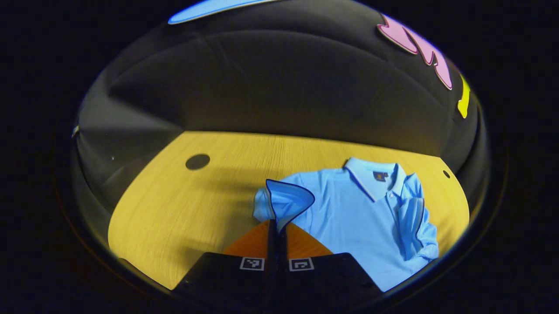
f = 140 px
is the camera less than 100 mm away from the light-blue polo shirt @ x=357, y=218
no
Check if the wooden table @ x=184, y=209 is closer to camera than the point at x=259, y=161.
yes
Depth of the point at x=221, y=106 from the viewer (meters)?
0.263 m
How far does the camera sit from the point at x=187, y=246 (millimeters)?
120 mm
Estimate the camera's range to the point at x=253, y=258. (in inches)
2.4 in
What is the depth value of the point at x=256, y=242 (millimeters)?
87 mm
